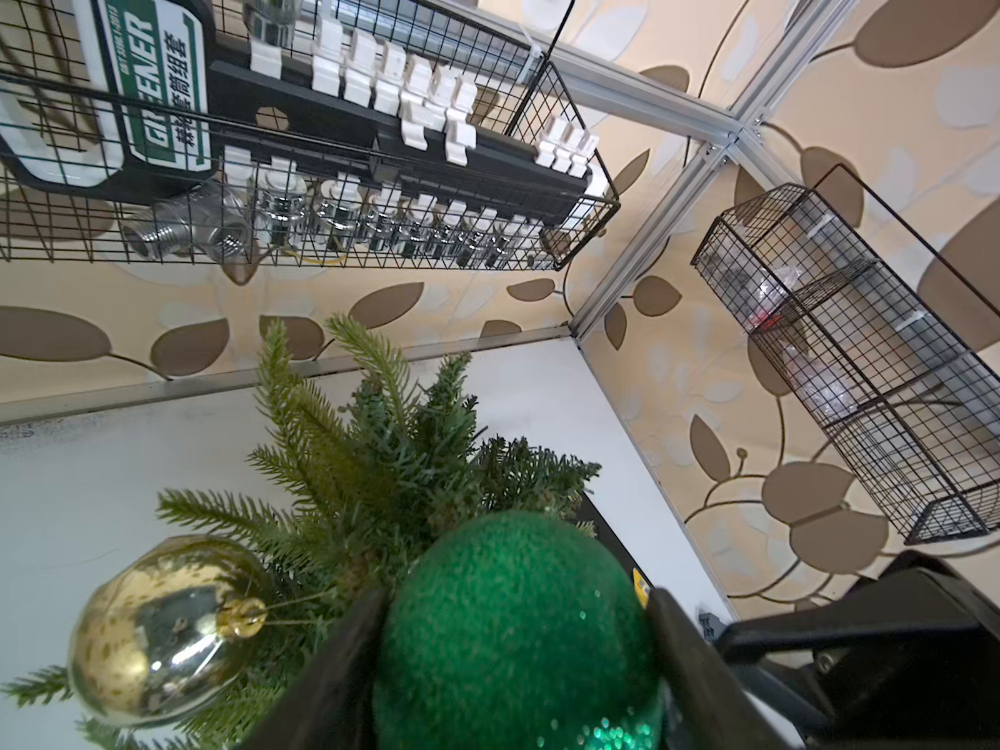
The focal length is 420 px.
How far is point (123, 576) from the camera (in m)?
0.14
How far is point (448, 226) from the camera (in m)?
0.29
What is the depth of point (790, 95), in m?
0.55
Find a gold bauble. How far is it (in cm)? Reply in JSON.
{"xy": [159, 629], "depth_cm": 13.8}
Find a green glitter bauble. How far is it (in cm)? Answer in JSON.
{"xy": [517, 622], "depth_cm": 6.9}
